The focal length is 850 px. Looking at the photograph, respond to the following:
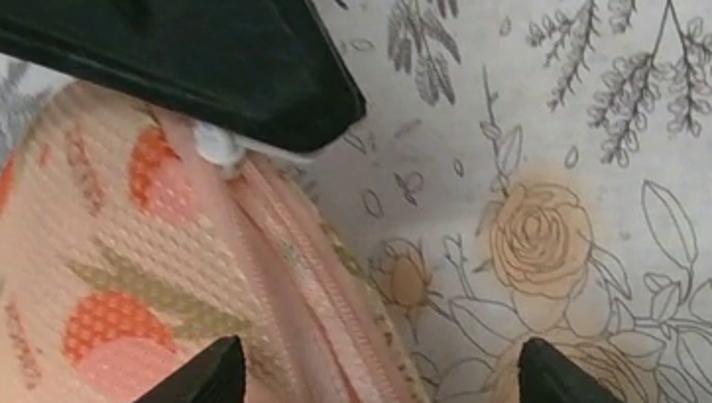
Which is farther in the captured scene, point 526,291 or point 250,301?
point 526,291

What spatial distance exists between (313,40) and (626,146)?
0.09 metres

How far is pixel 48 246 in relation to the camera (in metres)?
0.18

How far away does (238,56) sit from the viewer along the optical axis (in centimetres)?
13.2

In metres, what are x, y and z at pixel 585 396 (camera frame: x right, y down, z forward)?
(0.031, 0.026, 0.111)

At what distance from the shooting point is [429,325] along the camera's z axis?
0.693 ft

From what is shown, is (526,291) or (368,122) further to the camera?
(368,122)

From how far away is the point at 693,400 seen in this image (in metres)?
0.17

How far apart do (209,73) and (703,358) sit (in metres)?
0.12

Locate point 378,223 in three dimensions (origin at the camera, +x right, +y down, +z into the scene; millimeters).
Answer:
(6, 6, 224)

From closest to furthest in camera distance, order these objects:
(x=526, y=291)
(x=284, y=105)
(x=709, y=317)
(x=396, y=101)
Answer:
(x=284, y=105) < (x=709, y=317) < (x=526, y=291) < (x=396, y=101)

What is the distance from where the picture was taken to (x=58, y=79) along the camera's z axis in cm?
31.5

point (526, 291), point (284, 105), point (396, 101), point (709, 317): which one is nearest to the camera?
point (284, 105)

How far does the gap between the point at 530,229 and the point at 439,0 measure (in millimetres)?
65

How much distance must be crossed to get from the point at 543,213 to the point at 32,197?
0.11 m

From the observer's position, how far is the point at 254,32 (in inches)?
5.18

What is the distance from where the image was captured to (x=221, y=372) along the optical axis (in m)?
0.13

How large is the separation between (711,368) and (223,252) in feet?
0.34

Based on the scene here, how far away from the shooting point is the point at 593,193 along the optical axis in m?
0.19

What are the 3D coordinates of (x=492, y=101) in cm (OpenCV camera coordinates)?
(3.4, -2.4, 20.7)

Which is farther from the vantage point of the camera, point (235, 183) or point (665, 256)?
point (665, 256)

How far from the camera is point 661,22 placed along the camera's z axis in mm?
184

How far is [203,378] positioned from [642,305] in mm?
102
